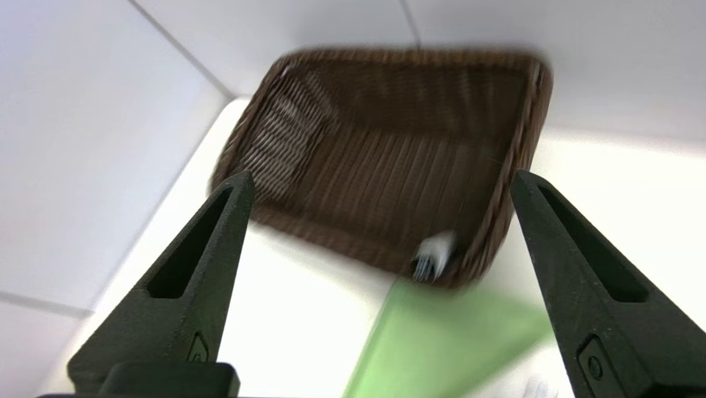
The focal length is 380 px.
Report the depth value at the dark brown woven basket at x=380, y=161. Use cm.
42.3 cm.
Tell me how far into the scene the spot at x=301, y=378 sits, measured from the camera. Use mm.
359 mm.
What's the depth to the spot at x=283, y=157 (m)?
0.450 m.
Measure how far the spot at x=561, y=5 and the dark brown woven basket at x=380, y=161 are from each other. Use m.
0.221 m.
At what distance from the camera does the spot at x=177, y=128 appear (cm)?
59.3 cm.
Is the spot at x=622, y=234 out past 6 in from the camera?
Yes.
